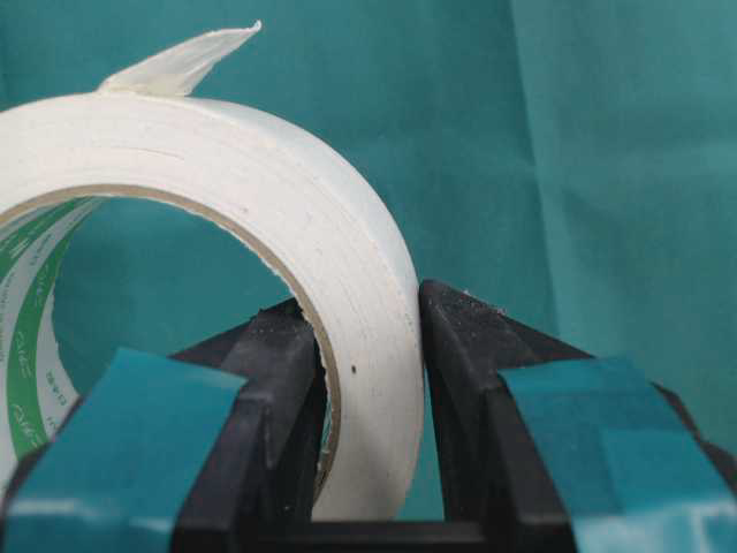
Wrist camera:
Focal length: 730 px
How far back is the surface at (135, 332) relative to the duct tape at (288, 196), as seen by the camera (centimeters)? 21.4 centimetres.
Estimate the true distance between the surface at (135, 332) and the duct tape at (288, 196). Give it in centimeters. Looks like 23.5 centimetres.
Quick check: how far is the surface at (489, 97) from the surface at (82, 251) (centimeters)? 19.6 centimetres or so.
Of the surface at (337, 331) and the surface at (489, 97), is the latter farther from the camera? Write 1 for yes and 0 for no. 1
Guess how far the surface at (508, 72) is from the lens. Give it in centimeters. I'd say 31.9 centimetres.
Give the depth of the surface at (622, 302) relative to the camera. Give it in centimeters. 31.1 centimetres from the camera.
